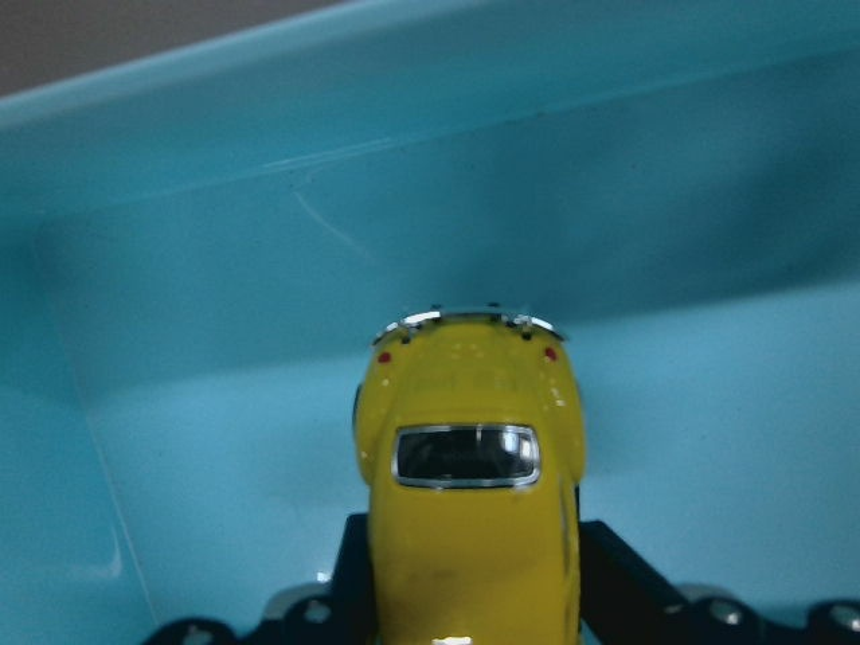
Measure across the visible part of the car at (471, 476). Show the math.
True span ~ 5.0 cm
Endpoints: (362, 476), (582, 476)
Span in pixels = 582 - 362 = 220 px
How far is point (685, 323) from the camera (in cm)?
17.4
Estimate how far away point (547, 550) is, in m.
0.122
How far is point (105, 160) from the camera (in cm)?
16.2
